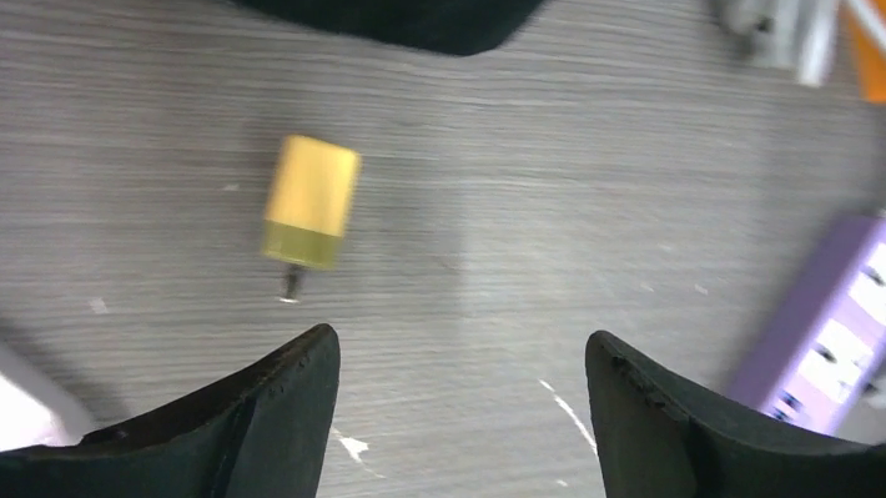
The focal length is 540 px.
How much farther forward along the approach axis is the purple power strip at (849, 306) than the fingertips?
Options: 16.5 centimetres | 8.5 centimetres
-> 8.5 centimetres
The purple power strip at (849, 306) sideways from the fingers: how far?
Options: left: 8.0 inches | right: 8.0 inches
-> right: 8.0 inches
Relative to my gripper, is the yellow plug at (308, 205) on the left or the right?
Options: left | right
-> left
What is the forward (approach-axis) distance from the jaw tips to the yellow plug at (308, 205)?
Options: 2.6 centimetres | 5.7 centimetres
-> 5.7 centimetres
